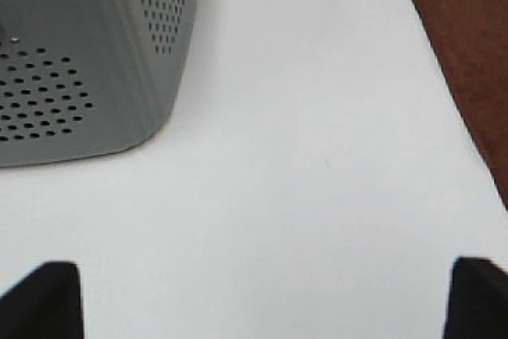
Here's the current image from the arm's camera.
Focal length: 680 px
end effector tip to the grey basket @ column 31, row 32 distance - 0.294 m
